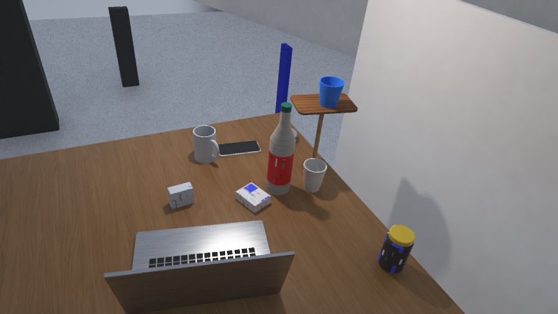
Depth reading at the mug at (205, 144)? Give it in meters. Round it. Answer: 1.2 metres
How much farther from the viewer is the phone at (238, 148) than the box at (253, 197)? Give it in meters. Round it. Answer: 0.2 metres
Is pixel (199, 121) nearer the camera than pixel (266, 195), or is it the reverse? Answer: Pixel (266, 195)
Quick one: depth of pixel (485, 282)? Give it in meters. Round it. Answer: 1.2 metres
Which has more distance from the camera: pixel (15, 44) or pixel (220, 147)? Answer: Pixel (15, 44)
